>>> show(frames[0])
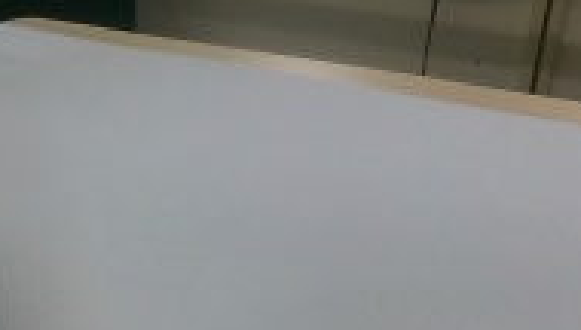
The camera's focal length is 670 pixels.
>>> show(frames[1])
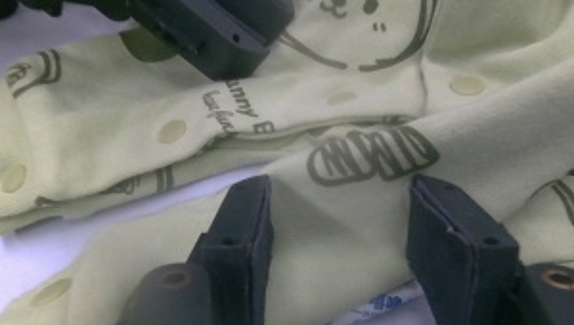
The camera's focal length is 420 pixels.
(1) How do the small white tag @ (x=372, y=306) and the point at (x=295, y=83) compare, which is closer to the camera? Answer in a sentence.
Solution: That would be the small white tag @ (x=372, y=306).
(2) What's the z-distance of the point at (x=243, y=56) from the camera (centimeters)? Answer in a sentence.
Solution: It's about 13.9 cm away.
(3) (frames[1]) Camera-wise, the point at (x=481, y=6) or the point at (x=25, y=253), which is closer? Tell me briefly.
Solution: the point at (x=481, y=6)
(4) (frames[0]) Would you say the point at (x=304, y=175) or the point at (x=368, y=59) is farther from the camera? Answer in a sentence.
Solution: It would be the point at (x=368, y=59).
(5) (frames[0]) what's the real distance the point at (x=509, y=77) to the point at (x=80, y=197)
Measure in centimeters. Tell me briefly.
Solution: Best guess: 132.9 cm.
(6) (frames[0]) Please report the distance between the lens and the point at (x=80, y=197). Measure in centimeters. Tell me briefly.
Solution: Maybe 33.3 cm.
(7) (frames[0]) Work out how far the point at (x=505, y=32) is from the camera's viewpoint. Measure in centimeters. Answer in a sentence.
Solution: The depth is 146.8 cm.
